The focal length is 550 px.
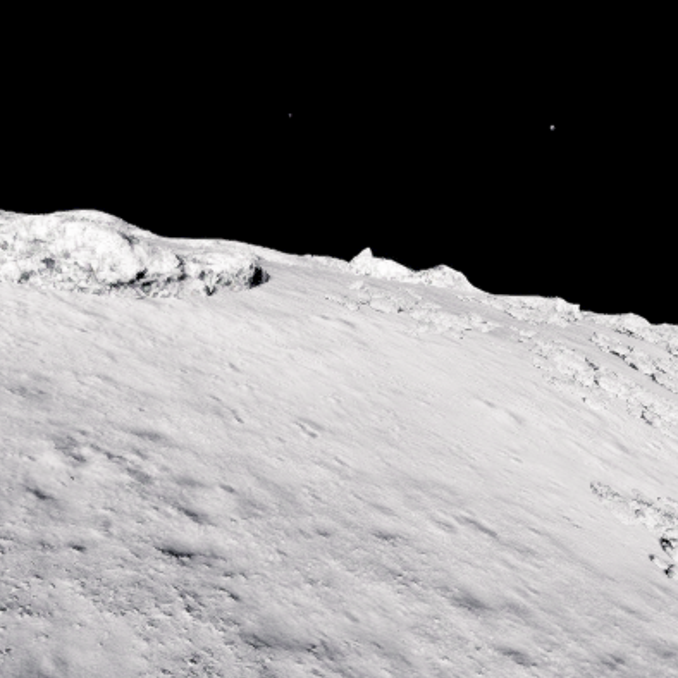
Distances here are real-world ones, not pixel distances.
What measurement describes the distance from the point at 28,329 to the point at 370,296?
1693 cm

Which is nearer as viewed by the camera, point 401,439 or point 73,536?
point 73,536

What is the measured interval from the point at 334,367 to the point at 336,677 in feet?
44.5

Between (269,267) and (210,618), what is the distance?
25881mm

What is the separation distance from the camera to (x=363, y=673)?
302 inches

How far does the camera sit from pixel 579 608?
10782 millimetres

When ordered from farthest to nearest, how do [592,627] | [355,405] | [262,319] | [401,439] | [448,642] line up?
1. [262,319]
2. [355,405]
3. [401,439]
4. [592,627]
5. [448,642]

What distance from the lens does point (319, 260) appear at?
41.6m

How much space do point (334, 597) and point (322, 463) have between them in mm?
4766

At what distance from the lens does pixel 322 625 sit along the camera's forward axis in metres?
8.42

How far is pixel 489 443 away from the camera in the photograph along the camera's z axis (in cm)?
1784

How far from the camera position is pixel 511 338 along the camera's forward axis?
30.2 meters

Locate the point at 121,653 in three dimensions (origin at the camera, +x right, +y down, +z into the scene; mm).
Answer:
(-2433, 3615, 6936)

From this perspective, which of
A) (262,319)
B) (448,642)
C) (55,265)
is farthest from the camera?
(262,319)

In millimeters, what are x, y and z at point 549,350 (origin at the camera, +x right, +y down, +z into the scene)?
(11369, 635, 28200)

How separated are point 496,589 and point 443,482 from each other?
13.5 feet

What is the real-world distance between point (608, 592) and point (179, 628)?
9119 millimetres

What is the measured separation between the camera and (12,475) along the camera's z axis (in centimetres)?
996

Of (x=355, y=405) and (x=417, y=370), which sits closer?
(x=355, y=405)

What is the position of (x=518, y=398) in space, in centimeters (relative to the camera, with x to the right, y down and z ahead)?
(760, 251, 2229)

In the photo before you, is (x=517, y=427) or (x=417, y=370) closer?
(x=517, y=427)

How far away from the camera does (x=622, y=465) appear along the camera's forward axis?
19128 mm

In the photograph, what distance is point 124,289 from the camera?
2208cm
